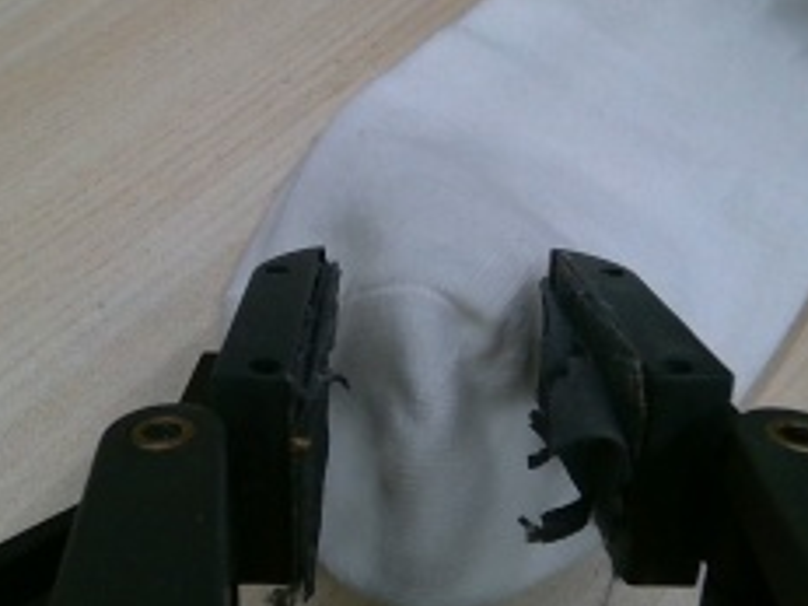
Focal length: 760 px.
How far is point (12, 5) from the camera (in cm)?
15.0
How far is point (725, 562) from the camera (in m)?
0.067
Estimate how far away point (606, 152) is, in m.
0.136
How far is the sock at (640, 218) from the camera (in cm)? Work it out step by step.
Real span ~ 8.3 cm
Opposite edges: (444, 30), (775, 348)
Span in the image = sqrt((775 - 444)**2 + (348 - 30)**2) = 459 px
Distance = focal length * real span / span in the image = 760 * 8.3 / 459 = 13.7 cm
